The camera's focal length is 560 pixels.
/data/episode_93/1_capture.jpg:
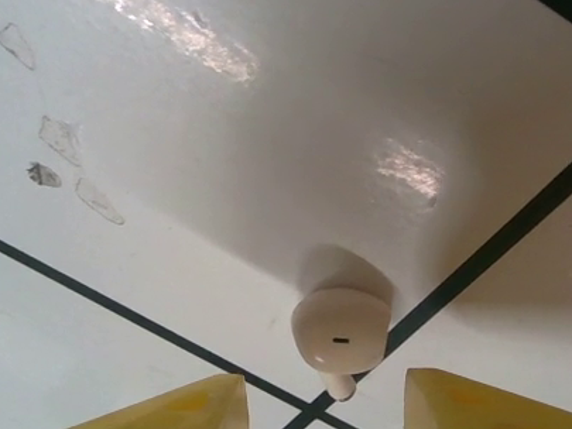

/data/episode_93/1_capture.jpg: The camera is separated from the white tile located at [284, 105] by 85 mm.
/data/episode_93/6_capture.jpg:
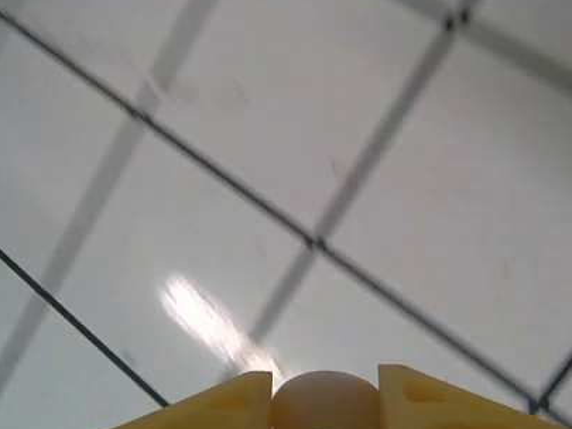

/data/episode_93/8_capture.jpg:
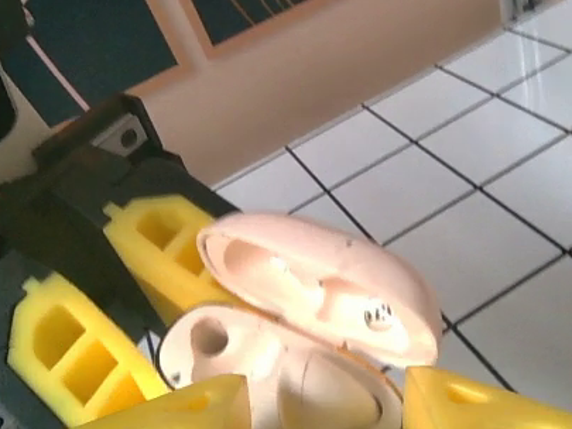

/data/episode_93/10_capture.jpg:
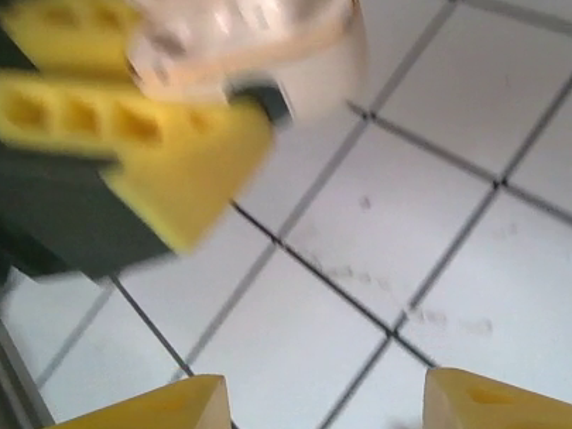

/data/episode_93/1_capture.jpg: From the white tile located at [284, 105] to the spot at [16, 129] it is 51 mm.
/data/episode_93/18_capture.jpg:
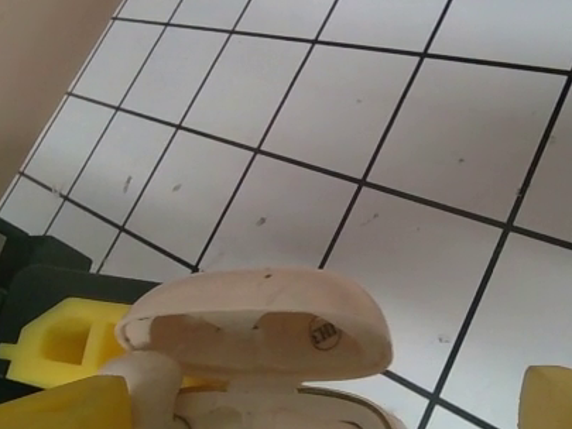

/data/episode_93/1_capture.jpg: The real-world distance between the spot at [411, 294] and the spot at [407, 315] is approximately 6 mm.
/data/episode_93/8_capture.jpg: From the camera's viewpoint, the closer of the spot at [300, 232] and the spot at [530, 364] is the spot at [300, 232].
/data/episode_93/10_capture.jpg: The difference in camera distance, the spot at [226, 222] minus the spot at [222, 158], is 265 mm.
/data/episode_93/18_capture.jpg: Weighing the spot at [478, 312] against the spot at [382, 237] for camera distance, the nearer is the spot at [478, 312].
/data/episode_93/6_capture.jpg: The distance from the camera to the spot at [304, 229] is 226 mm.
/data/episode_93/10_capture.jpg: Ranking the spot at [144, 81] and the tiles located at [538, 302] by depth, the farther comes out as the tiles located at [538, 302].
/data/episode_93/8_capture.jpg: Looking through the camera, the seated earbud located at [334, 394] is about 104 mm away.
